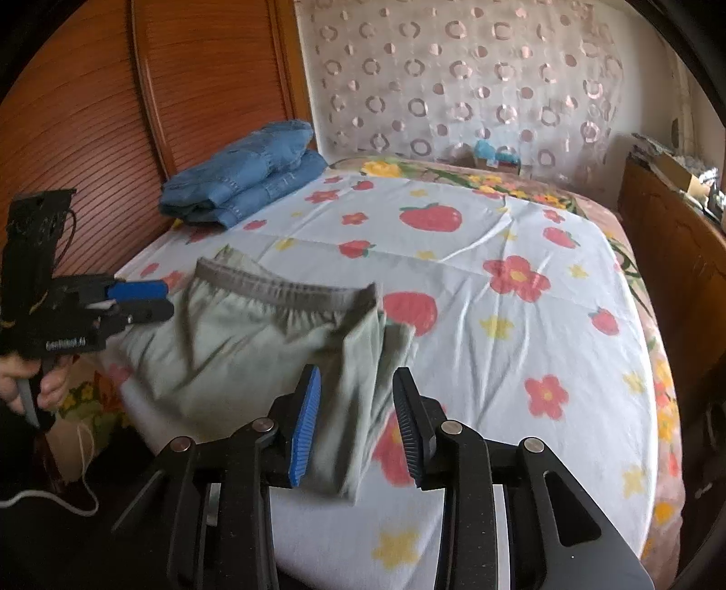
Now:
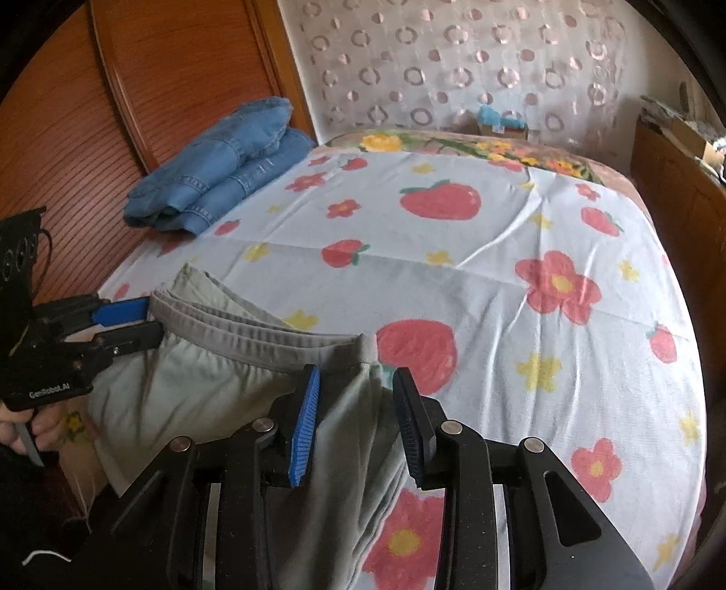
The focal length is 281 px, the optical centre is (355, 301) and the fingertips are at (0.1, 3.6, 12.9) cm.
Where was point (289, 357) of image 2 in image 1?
[320, 300]
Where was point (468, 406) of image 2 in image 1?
[446, 343]
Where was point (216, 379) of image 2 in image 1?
[260, 322]
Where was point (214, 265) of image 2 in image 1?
[248, 251]
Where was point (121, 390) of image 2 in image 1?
[166, 333]
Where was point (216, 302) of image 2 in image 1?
[254, 274]
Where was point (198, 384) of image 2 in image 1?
[244, 325]
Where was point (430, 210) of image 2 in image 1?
[422, 223]
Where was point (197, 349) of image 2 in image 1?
[246, 298]
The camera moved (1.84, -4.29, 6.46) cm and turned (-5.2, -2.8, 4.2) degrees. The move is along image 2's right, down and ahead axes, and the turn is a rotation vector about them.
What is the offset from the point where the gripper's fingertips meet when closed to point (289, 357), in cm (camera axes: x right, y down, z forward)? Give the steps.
In image 1: (320, 300)
Lens distortion: small
Corrected for the turn = (320, 300) rotated by (5.2, 2.8, -4.2) degrees = (333, 277)
Shift in y = 277 - 357 = -80 px
Pixels from centre = 277 - 301 = -24 px
Depth = (focal length × move down - pixels from centre × move ahead) / shift = (281 × (-4.29) - (-24) × 6.46) / (-80) = (-1205.49 - (-155.04)) / (-80) = -1050.45 / (-80) = 13.1 cm
Right of the camera ≈ -3.2 cm
Down from the camera ≈ 2.8 cm
Offset = (right, down, depth) - fingertips = (-3.2, 2.8, 13.1) - (0.1, 3.6, 12.9) = (-3.3, -0.8, 0.2) cm
Between the fingers? maybe
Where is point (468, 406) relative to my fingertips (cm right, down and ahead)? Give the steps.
In image 1: (446, 343)
Lens distortion: too large to triangulate
Depth ≈ 12.1 cm
Right of the camera ≈ 5.5 cm
Down from the camera ≈ 5.1 cm
Offset = (right, down, depth) - fingertips = (5.5, 5.1, 12.1) - (0.1, 3.6, 12.9) = (5.4, 1.5, -0.8) cm
Between the fingers? no
